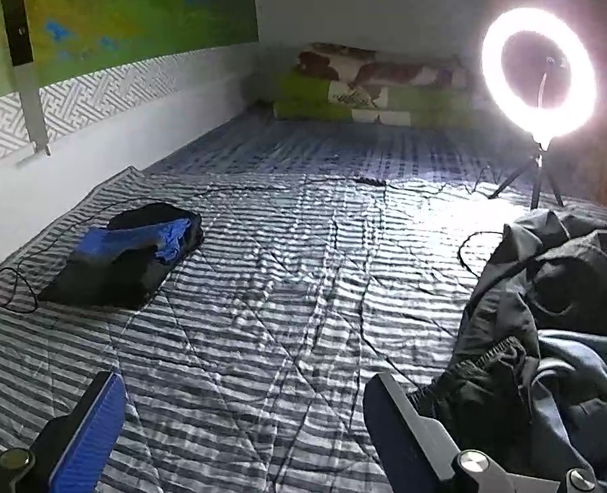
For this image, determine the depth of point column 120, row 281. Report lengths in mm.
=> 589mm
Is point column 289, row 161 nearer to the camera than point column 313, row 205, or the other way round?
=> point column 313, row 205
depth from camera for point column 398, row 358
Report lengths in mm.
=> 504mm
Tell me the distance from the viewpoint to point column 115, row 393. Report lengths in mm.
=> 100mm
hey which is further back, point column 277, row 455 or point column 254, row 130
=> point column 254, row 130
